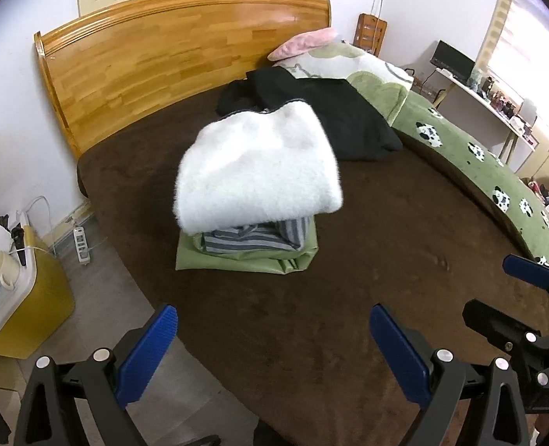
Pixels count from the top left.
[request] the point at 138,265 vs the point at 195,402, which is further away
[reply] The point at 195,402
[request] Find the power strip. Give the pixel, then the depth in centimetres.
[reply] 82,245, 80.4 centimeters
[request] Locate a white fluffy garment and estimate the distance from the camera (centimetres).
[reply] 257,171, 35.0 centimeters
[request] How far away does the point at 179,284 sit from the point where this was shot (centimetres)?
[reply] 42.2 centimeters
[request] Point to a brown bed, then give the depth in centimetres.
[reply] 308,312, 41.8 centimeters
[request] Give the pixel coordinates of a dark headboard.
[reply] This photo doesn't show any dark headboard.
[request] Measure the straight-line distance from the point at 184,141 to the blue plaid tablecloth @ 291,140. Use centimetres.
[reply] I don't see the blue plaid tablecloth anywhere in the frame.
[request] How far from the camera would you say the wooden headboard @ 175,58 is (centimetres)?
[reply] 66.9 centimeters
